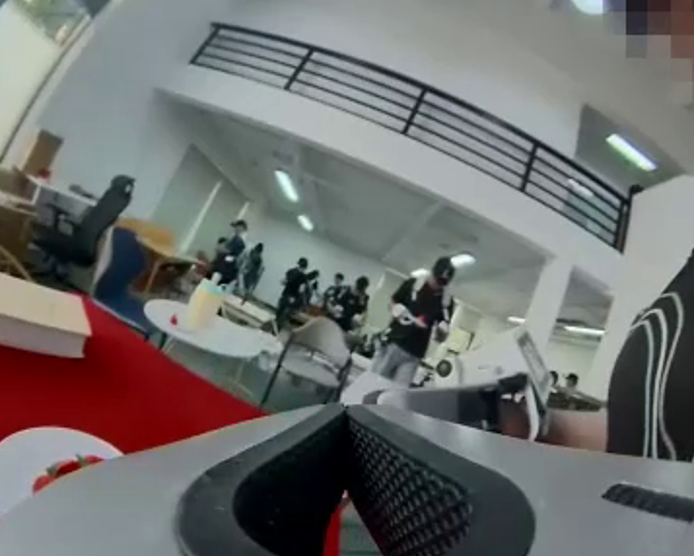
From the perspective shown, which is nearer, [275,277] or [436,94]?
[436,94]

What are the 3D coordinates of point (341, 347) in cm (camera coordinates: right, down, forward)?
(-4.6, 56.5, 237.7)

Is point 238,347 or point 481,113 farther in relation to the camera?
point 481,113

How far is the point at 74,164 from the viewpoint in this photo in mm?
2474

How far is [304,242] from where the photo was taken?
6.212 m

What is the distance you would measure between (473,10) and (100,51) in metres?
4.891

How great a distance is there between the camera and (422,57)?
3.271 metres

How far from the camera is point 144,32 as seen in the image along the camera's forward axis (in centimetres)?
238.3

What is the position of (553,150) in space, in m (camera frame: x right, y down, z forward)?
(2.632, -1.587, 3.132)

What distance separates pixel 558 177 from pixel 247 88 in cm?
406.5

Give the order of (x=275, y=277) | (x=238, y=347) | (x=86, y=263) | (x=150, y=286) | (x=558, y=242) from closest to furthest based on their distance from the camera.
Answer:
(x=238, y=347) → (x=86, y=263) → (x=558, y=242) → (x=150, y=286) → (x=275, y=277)

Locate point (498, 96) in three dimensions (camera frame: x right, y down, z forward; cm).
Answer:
(199.8, -234.6, 322.1)

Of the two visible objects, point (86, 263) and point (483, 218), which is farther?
point (483, 218)

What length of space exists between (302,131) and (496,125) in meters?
2.403

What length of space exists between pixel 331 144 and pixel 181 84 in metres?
2.211

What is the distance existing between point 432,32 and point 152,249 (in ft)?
16.150

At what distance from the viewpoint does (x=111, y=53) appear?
2.184m

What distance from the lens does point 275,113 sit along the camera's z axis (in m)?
3.014

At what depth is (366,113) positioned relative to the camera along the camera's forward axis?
10.713 feet

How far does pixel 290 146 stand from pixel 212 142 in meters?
1.872

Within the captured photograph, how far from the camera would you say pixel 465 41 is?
3.244 metres

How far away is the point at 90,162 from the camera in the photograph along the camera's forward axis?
2.672 meters

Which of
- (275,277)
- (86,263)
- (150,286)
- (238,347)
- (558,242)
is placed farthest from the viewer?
(275,277)
